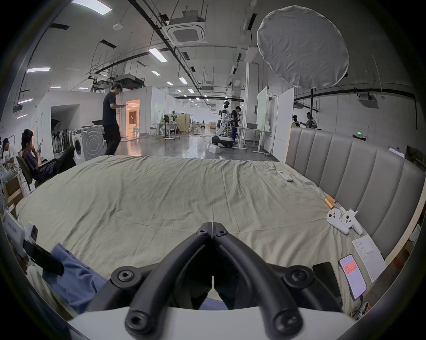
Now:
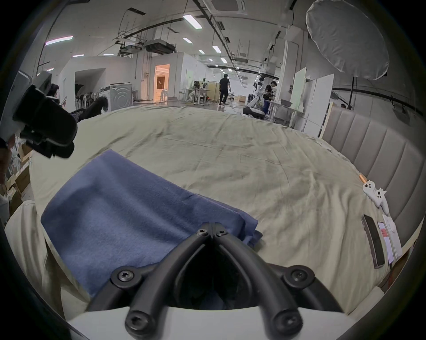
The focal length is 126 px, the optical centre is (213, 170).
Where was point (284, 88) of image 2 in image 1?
[250, 110]
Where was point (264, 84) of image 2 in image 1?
[229, 110]
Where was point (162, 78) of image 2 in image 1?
[134, 112]
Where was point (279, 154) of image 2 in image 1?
[218, 217]
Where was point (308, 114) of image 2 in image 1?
[275, 131]
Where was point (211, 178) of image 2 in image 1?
[145, 261]
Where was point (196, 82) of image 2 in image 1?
[165, 116]
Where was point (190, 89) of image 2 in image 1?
[160, 124]
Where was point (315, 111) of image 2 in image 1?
[281, 128]
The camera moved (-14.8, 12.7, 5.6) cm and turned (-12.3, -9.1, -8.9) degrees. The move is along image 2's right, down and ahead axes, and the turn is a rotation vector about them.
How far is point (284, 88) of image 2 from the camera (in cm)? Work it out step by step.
Same point in image 1: (250, 110)
Lens distortion: too large to triangulate
Depth ≈ 409.1 cm
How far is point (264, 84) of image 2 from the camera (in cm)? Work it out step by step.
Same point in image 1: (229, 110)
Lens distortion: too large to triangulate
Depth ≈ 322.0 cm
